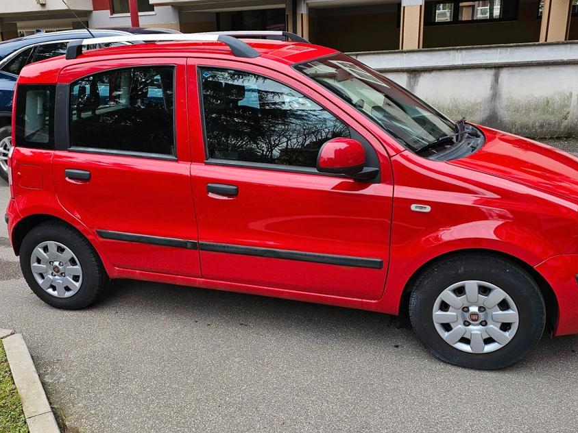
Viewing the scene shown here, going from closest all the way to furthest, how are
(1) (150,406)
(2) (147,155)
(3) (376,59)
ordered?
(1) (150,406) < (2) (147,155) < (3) (376,59)

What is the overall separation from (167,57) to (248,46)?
53 centimetres

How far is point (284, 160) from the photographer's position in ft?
12.1

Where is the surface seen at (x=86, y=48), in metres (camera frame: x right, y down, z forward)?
(-1.95, -1.62, 5.83)

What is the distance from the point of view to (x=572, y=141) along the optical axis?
32.1 feet

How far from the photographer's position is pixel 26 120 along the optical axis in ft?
14.0

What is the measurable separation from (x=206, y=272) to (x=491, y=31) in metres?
17.4

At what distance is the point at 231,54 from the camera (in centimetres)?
382

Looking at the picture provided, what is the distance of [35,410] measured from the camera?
3100 millimetres

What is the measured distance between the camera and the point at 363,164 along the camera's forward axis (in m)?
3.46

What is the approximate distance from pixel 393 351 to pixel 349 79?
178 cm

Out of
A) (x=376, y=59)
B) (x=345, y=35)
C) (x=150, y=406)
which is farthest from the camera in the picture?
(x=345, y=35)

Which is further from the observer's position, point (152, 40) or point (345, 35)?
point (345, 35)

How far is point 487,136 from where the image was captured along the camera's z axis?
4317mm

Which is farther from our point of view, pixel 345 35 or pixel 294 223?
pixel 345 35

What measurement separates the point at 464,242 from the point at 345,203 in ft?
2.24

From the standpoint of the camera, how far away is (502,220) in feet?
11.0

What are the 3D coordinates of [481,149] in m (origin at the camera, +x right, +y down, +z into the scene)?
(1.20, -0.42, 3.90)

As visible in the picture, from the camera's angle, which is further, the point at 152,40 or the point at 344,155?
the point at 152,40

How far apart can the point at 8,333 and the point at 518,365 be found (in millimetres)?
3235

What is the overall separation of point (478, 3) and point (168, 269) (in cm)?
1756

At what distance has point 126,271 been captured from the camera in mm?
4280

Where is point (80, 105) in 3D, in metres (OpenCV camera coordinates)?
(-1.42, -0.76, 4.11)
